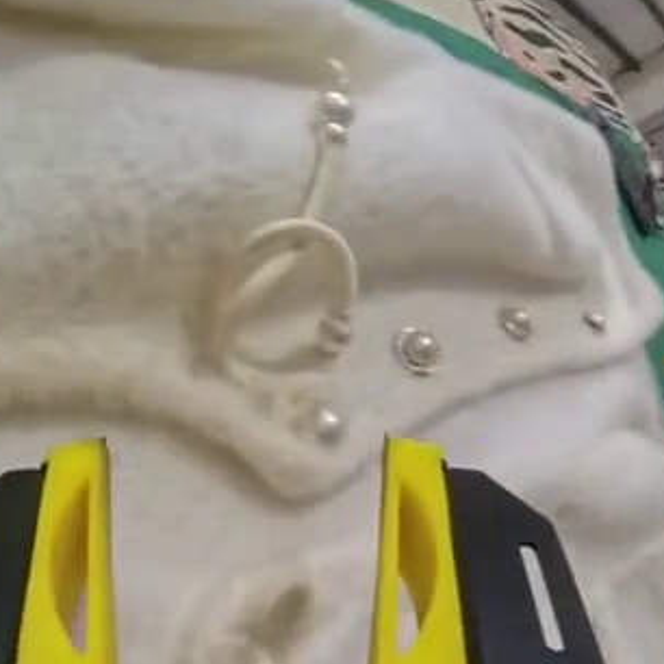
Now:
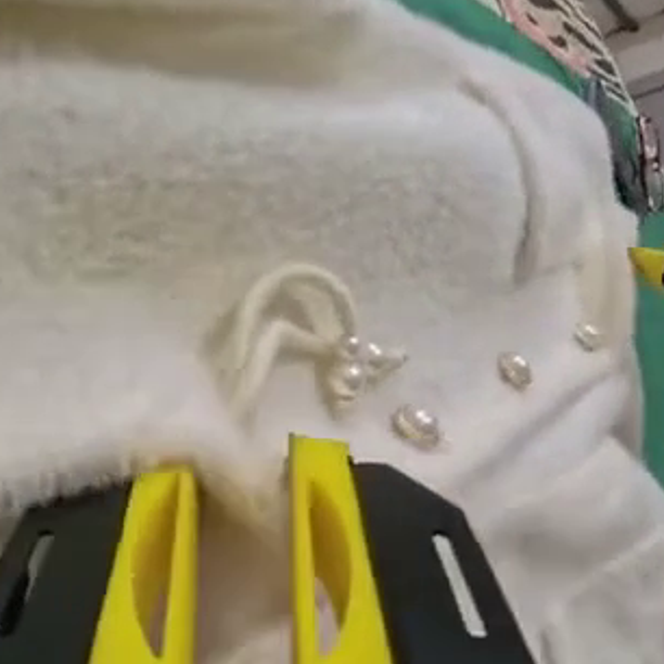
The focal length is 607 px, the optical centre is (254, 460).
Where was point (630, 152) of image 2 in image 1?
[636, 173]
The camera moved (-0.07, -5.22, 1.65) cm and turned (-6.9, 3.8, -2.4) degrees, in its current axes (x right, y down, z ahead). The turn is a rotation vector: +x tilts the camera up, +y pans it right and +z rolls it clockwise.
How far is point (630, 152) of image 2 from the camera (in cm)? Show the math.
In image 1: (636, 173)
Lens distortion: too large to triangulate
Estimated depth ≈ 73.8 cm
